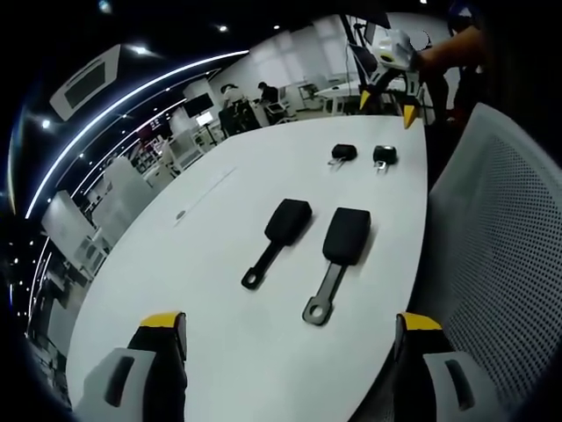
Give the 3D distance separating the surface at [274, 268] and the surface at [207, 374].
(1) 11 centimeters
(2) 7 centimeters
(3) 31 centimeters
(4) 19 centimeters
(4) 19 centimeters
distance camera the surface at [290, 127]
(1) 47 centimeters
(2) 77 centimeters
(2) 77 centimeters
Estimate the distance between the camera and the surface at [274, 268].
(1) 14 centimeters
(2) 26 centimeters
(2) 26 centimeters
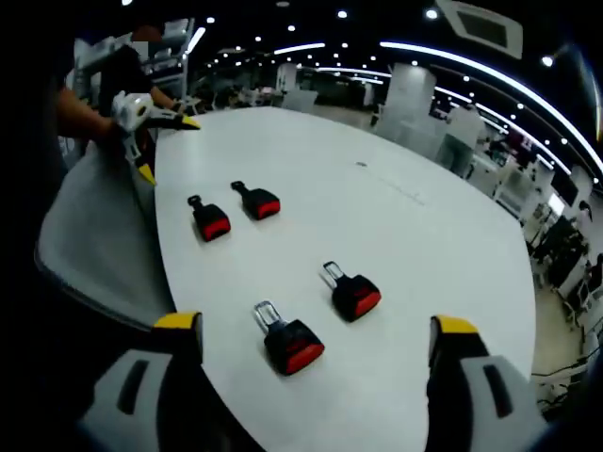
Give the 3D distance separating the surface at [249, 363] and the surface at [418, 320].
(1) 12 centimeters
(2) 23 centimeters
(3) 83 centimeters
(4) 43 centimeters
(2) 23 centimeters
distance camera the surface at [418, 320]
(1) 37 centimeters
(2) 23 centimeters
(2) 23 centimeters
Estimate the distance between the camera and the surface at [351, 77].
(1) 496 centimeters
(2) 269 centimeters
(1) 496 centimeters
